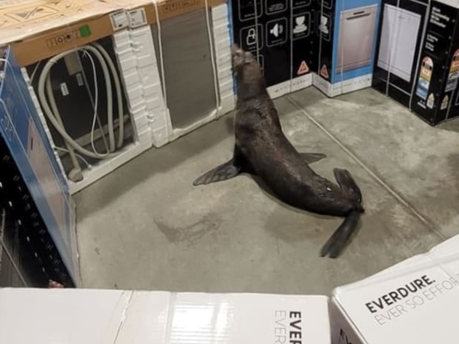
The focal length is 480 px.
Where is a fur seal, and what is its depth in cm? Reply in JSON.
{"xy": [282, 158], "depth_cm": 213.3}
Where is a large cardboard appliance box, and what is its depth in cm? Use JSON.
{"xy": [75, 76], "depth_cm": 214.4}
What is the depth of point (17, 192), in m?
1.508
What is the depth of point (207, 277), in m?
1.843
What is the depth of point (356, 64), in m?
2.936
